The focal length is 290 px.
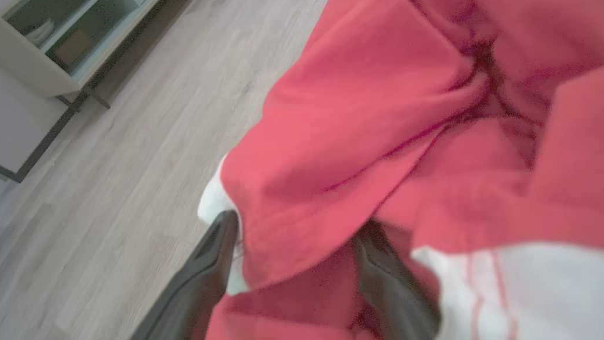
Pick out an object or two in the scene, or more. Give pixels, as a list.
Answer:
- low shelf cabinet (70, 25)
- garment (385, 119)

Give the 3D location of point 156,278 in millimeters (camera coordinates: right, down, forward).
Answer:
(-364, 271, 675)

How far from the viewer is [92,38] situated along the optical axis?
1473 mm

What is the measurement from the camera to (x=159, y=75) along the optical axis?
1.330 metres

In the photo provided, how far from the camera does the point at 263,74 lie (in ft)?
3.325

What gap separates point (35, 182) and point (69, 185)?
0.314 metres

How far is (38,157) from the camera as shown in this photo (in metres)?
1.361

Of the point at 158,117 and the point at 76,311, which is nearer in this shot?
the point at 76,311

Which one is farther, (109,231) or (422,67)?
(109,231)

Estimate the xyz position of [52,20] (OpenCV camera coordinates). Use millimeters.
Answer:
(-1164, -704, 1295)

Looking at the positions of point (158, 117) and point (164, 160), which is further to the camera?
point (158, 117)

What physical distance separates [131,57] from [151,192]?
113.3cm

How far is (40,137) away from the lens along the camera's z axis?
1400 millimetres

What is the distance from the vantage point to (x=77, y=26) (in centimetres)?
141.3

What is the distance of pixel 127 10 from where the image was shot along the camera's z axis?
1508 millimetres

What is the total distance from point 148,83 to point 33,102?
0.635m

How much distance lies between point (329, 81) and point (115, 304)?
2.704 ft

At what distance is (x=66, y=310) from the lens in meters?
0.713
